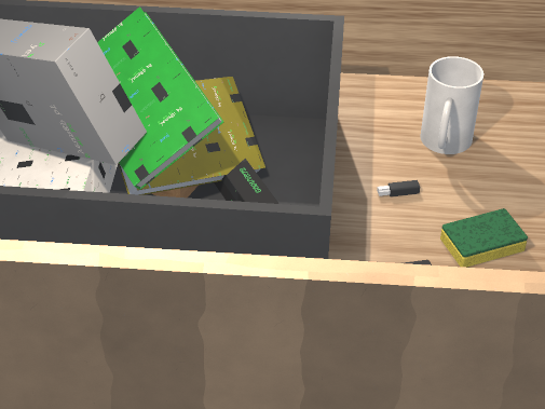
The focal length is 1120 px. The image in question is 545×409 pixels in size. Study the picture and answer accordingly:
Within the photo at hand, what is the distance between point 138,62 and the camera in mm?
1385

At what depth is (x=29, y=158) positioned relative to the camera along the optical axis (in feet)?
4.678

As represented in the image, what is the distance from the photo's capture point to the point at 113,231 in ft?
4.186

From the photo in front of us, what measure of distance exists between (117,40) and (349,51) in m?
0.556

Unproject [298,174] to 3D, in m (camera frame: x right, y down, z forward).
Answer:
(0.035, -0.041, 1.539)

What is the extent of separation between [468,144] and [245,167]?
330mm

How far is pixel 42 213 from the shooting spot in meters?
1.266

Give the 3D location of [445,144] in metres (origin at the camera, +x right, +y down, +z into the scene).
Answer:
(0.233, -0.082, 1.530)

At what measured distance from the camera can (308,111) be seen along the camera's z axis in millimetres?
1624

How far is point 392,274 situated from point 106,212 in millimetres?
586

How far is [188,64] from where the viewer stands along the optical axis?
1.584 meters

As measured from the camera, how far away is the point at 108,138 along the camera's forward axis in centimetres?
130.8

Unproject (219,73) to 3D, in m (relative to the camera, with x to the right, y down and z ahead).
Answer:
(-0.075, -0.185, 1.591)

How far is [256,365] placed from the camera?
31.21 inches

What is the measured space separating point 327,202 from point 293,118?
403 mm

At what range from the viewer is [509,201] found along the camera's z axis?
1.509 meters
